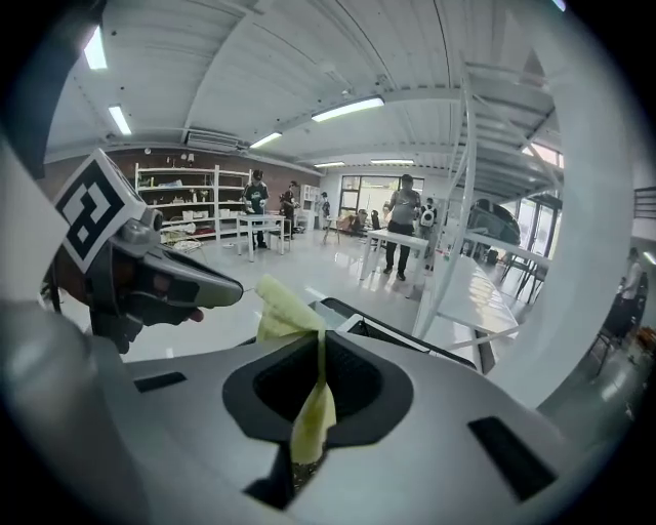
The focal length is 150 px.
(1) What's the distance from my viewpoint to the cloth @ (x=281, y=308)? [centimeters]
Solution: 10.7
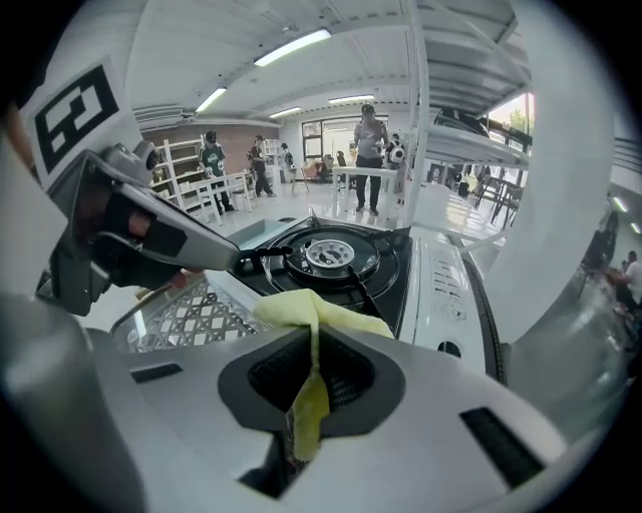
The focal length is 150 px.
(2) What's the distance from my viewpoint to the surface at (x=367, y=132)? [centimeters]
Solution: 184.6
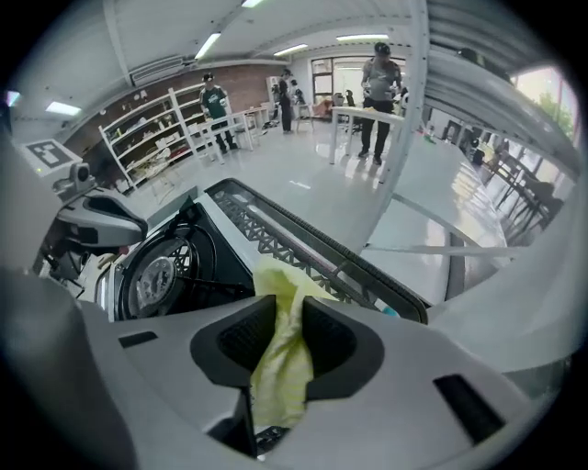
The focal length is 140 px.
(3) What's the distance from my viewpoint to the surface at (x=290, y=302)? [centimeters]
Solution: 10.4
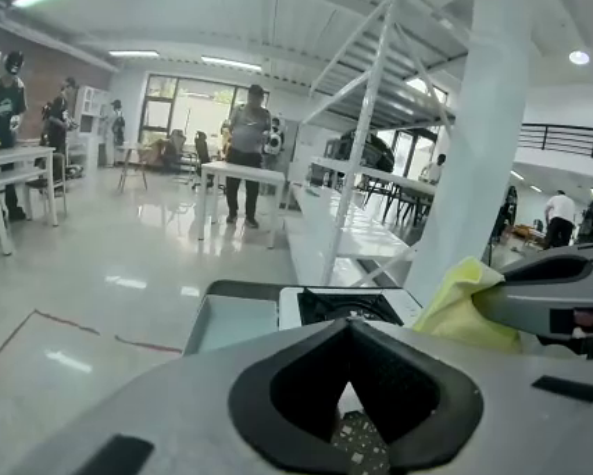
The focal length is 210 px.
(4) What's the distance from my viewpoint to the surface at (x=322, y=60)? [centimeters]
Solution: 317.2
